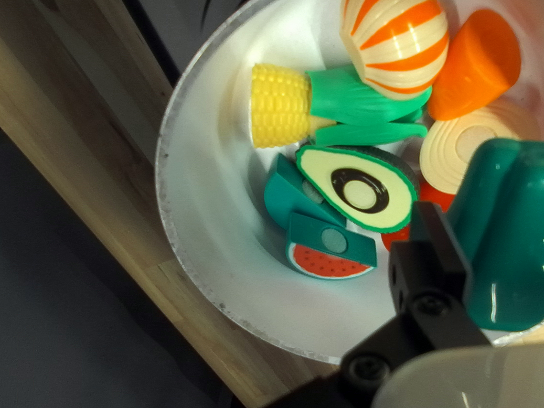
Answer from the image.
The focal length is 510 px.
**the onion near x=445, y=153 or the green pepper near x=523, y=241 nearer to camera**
The green pepper

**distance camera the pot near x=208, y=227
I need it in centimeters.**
About 23.6 centimeters

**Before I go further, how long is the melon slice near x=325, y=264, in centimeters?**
About 5.0 centimeters

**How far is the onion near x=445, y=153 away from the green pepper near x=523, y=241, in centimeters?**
About 10.7 centimeters

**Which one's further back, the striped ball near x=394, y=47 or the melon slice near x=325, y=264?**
The melon slice

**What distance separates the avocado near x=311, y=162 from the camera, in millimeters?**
About 248 millimeters

